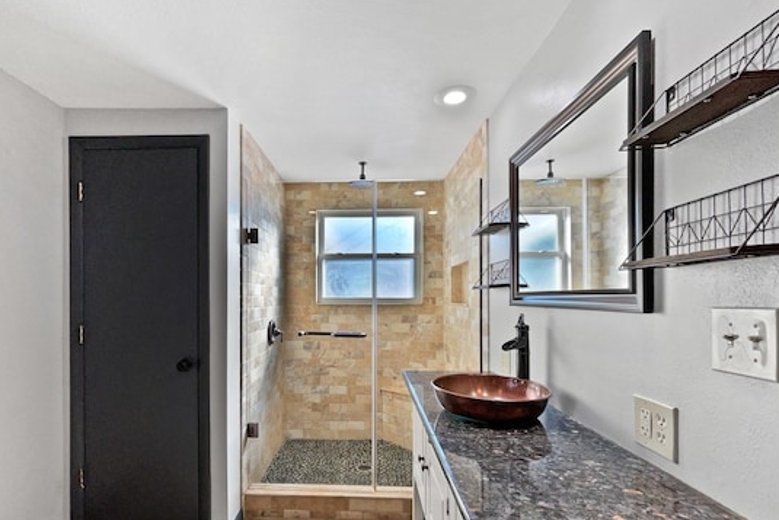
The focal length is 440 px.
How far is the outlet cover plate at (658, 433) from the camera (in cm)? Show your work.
Endpoints: (634, 396), (676, 462)
True size ≈ 18.9 cm
Size in the image = √((676 - 634)² + (462 - 396)²) = 78 px
Distance = focal length × true size / size in the image = 440 × 18.9 / 78 = 106.6 cm
